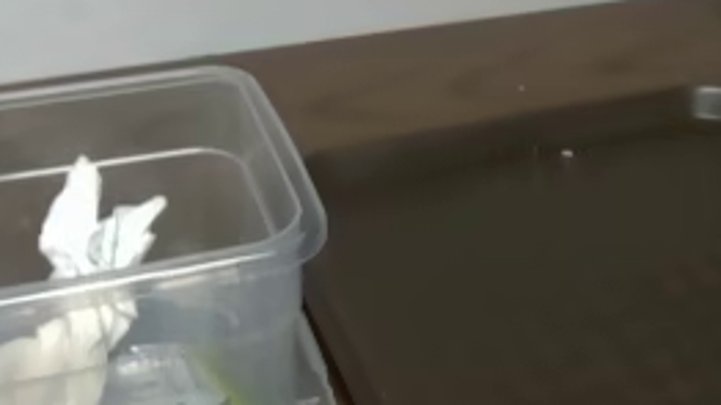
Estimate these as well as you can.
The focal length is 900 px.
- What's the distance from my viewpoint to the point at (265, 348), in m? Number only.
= 0.269
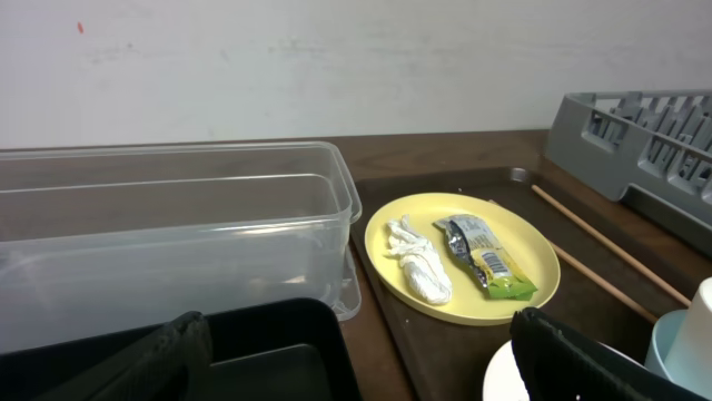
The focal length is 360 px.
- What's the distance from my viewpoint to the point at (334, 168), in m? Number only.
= 0.317
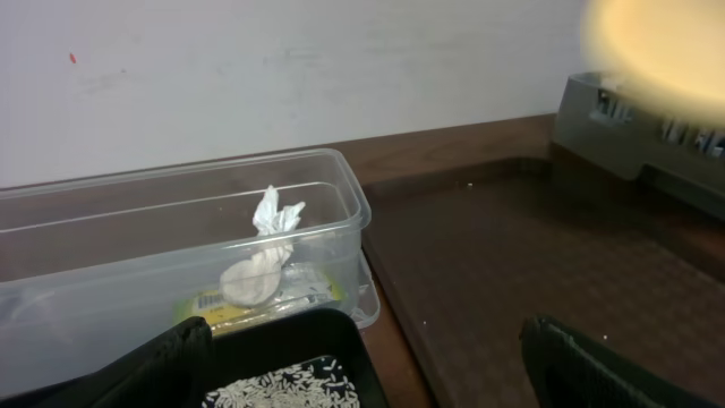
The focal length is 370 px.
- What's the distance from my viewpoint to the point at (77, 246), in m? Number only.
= 0.330
